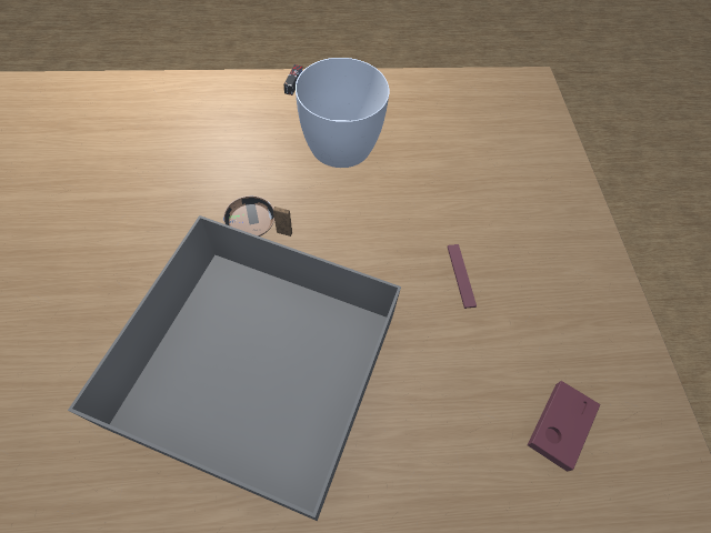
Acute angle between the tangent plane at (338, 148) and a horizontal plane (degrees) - 82 degrees
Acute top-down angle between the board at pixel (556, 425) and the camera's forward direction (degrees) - 30 degrees
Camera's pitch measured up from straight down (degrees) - 30 degrees
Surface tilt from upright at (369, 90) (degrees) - 5 degrees
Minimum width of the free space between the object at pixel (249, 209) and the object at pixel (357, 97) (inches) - 4 inches
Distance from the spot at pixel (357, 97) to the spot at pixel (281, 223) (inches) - 9 inches
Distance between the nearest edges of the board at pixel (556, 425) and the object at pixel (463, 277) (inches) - 5 inches
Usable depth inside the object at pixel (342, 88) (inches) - 4 inches
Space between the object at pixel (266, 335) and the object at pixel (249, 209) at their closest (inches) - 1 inch
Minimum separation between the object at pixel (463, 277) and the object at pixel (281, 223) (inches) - 8 inches
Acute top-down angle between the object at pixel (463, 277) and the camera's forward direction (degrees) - 13 degrees
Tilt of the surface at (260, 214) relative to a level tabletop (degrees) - 1 degree
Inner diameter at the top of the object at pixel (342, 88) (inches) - 5 inches
